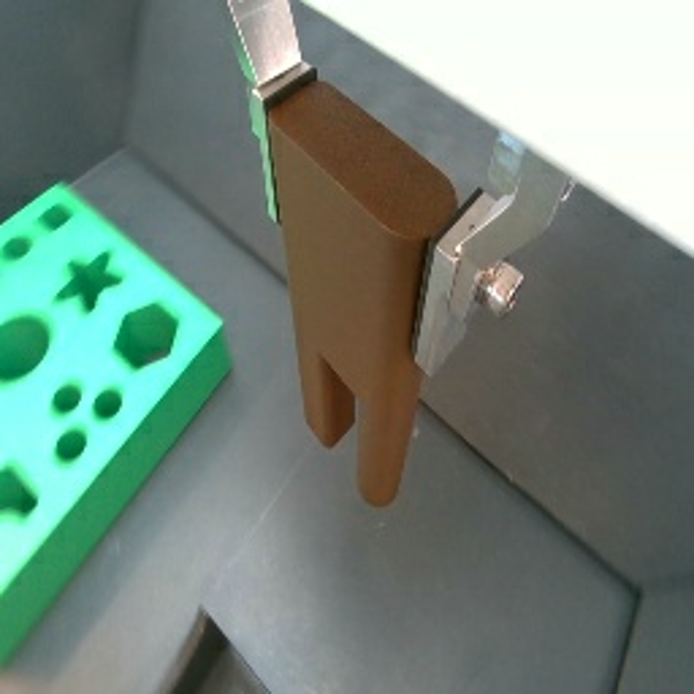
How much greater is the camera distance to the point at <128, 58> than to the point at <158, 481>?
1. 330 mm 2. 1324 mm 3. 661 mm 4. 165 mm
4
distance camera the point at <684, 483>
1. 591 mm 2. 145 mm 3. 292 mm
3
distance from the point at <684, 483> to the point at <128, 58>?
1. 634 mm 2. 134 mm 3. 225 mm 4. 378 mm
1
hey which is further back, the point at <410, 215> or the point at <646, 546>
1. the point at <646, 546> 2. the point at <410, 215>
1
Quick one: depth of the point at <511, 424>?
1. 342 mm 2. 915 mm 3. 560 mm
1
